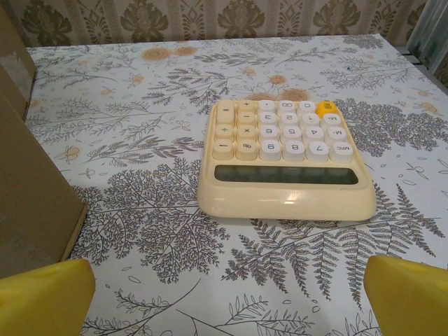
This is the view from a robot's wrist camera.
(1) sideways move needed to align with the box seen at column 17, row 68? In centimeters, please. Number only. Use signs: + is right.
Solution: -22.3
(2) Would the gripper still be short of the box seen at column 17, row 68 after advancing 20 cm in the direction it points?
Solution: Yep
(3) According to the camera on the gripper, do we move up or down to point at the box seen at column 17, row 68?
Solution: up
